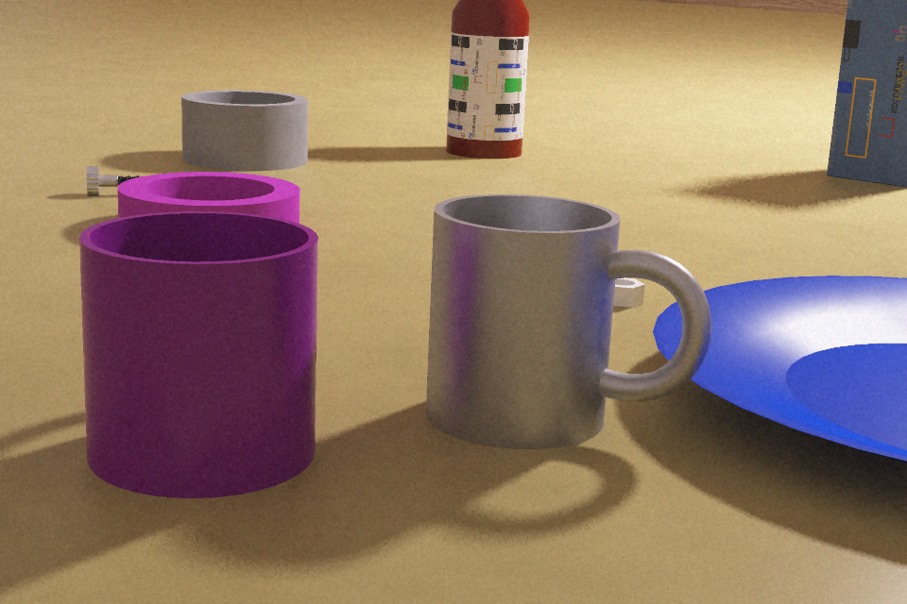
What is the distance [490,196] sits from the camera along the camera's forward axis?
493 millimetres

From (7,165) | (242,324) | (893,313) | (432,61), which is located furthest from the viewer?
(432,61)

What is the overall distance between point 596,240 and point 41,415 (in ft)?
0.683

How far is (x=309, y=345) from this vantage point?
42.1cm

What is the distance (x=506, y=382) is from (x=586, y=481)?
1.77 inches

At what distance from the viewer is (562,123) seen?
1288 millimetres

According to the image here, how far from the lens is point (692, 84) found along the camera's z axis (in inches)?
67.43

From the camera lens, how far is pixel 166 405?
39.6 centimetres

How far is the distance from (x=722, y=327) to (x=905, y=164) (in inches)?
20.36

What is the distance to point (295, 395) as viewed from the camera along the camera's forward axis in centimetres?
41.6

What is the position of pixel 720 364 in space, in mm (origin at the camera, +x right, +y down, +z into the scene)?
(106, 25, 516)

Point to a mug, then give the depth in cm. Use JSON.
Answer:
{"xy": [199, 351], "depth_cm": 39.2}

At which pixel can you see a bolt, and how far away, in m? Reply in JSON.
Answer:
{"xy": [102, 180], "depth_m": 0.842}

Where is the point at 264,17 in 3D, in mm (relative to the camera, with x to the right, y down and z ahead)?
(-387, -581, 2645)

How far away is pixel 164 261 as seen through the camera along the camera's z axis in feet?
1.265

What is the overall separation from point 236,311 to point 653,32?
2449 millimetres

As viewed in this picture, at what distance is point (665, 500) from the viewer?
41.9cm

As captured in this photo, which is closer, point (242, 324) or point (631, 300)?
point (242, 324)

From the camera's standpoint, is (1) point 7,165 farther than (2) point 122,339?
Yes
